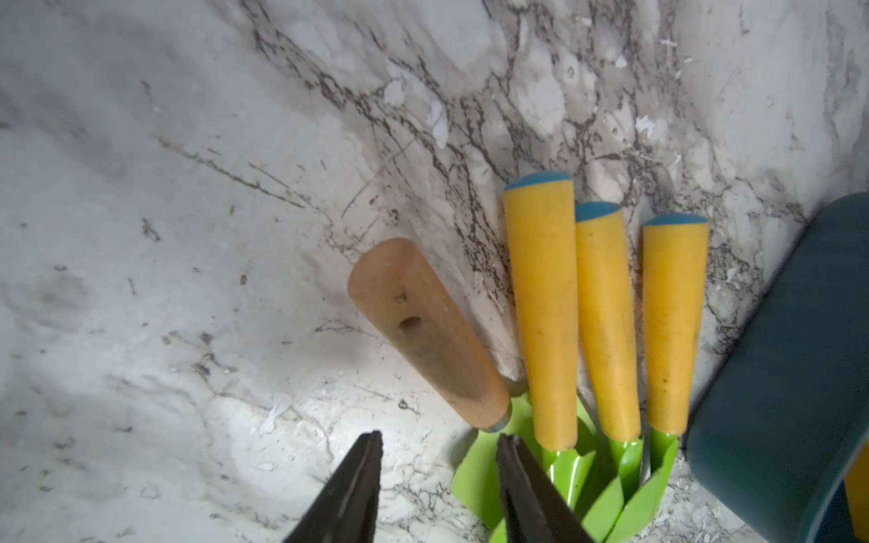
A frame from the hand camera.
In this image, the depth of the brown wooden handle at (405, 300) is roughly 78 mm.
Relative to where the gripper currently aims, the brown wooden handle at (405, 300) lies 8 mm to the left and 48 mm up.
